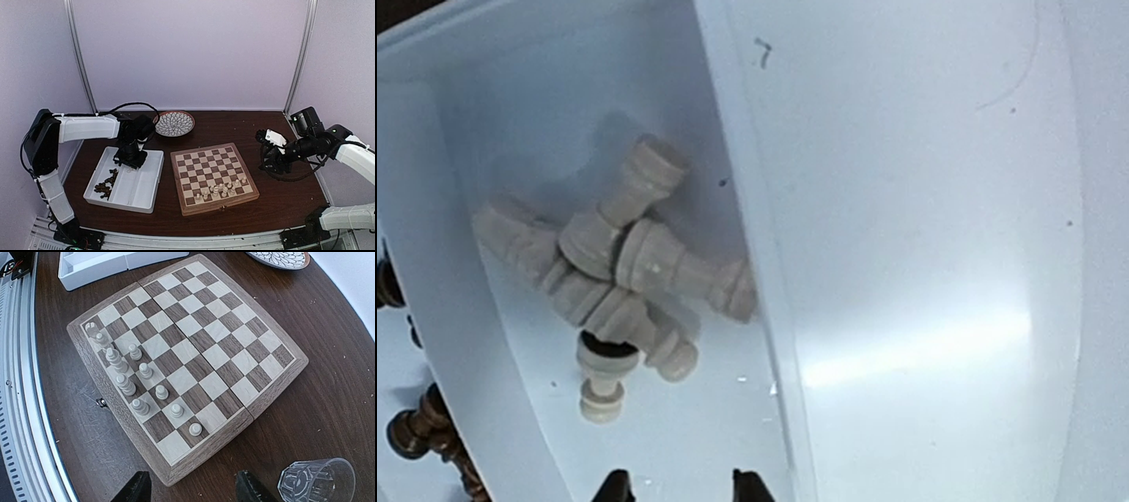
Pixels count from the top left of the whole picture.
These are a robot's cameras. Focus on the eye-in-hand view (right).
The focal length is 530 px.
Only counting the approach direction, the tray at pixel 1106,142 is forward of the fingertip plane by 0.9 inches.
In the camera picture, the vertical way to aim at the tray at pixel 1106,142 is up.
The lateral shift required before the jaws line up with the tray at pixel 1106,142 is 3.5 inches right.
